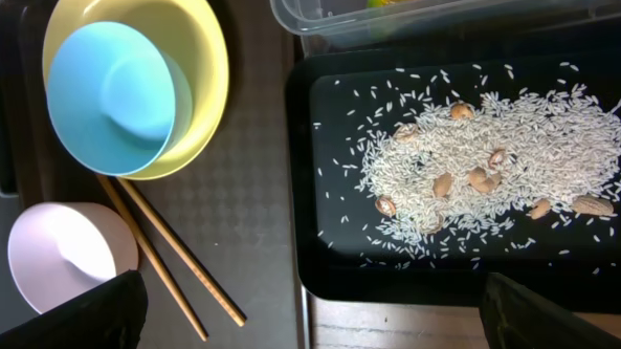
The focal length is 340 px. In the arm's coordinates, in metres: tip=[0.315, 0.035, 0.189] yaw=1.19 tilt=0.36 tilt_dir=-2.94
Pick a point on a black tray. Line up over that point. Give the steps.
Black tray: at (611, 292)
Spot straight below the gripper: (357, 188)
Gap right in the image ≈ 0.189 m
Gap up in the image ≈ -0.070 m
Image right, in the arm's axes = (cos(yaw), sin(yaw)) = (cos(1.19), sin(1.19)) = (0.372, 0.928)
Image up, in the arm's axes = (-sin(yaw), cos(yaw)) = (-0.928, 0.372)
Move = gap right × image right + gap up × image up = 0.189 × (0.372, 0.928) + (-0.070) × (-0.928, 0.372) = (0.135, 0.149) m
Goal = tip + move = (0.315, 0.035) + (0.135, 0.149) = (0.450, 0.184) m
Length of the move = √(0.135² + 0.149²) = 0.201 m
Lined up to begin with (within 0.02 m)? 0.201 ≥ 0.02, so no
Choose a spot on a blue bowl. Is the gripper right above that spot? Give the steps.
Blue bowl: at (110, 86)
Spot straight below the gripper: (357, 188)
Gap right in the image ≈ -0.231 m
Gap up in the image ≈ 0.091 m
Image right, in the arm's axes = (cos(yaw), sin(yaw)) = (cos(1.19), sin(1.19)) = (0.372, 0.928)
Image up, in the arm's axes = (-sin(yaw), cos(yaw)) = (-0.928, 0.372)
Move = gap right × image right + gap up × image up = -0.231 × (0.372, 0.928) + 0.091 × (-0.928, 0.372) = (-0.170, -0.181) m
Goal = tip + move = (0.315, 0.035) + (-0.170, -0.181) = (0.145, -0.146) m
Length of the move = √((-0.170)² + (-0.181)²) = 0.248 m
Lined up (within 0.02 m)? 0.248 ≥ 0.02, so no
